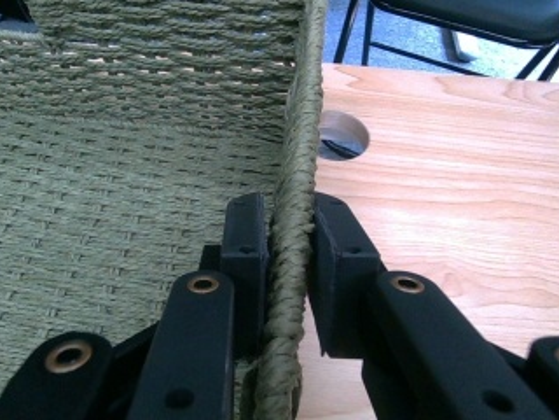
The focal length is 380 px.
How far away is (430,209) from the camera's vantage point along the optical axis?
0.776ft

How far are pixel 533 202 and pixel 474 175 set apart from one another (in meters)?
0.036

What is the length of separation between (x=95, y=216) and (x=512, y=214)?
24.5 cm

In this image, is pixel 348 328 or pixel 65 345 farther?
pixel 348 328

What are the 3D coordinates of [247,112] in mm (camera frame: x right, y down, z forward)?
(-20, -60, 236)

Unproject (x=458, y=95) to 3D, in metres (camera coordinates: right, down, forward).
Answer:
(0.138, -0.089, 0.305)

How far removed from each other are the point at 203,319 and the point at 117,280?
145mm

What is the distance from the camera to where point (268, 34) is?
193 mm

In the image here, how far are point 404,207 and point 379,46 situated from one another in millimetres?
1196

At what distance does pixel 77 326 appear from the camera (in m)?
0.174

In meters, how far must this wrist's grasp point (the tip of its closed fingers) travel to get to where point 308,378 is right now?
0.096

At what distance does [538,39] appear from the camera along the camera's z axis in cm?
75.3

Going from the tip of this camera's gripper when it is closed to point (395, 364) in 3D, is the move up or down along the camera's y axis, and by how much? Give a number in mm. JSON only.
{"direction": "down", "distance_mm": 20}

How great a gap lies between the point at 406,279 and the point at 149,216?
0.166 meters

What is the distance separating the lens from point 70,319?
0.577 feet

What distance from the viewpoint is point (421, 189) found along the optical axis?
24.5 cm

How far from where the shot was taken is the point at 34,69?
22.2 centimetres

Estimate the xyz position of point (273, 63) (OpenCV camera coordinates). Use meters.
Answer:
(-0.004, -0.080, 0.207)

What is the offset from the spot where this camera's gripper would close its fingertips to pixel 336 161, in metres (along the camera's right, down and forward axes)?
(0.038, -0.038, 0.142)

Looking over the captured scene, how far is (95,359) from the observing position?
0.055m

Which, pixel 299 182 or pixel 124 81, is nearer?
pixel 299 182

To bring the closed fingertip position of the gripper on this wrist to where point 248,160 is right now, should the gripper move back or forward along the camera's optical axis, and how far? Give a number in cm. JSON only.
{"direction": "forward", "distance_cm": 12.1}

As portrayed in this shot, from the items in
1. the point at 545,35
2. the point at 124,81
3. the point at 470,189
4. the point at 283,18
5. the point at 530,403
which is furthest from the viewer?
the point at 545,35

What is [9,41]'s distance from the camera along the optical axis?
0.208 m

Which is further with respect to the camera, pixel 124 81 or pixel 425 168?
pixel 425 168

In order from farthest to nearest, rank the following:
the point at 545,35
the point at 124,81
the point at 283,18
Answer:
1. the point at 545,35
2. the point at 124,81
3. the point at 283,18

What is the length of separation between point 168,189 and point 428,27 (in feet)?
5.228
